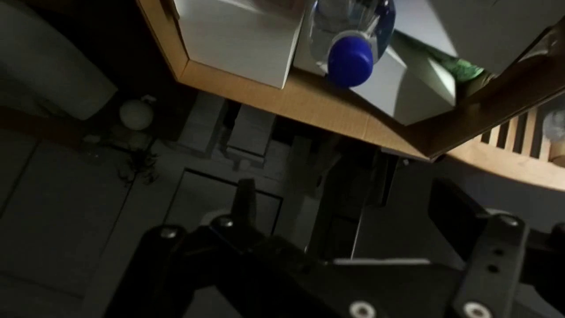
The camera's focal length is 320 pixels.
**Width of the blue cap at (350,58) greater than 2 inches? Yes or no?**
no

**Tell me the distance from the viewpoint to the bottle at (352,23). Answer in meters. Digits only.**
0.239

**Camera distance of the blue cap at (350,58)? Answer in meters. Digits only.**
0.211

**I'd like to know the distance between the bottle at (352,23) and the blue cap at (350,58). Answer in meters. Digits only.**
0.045

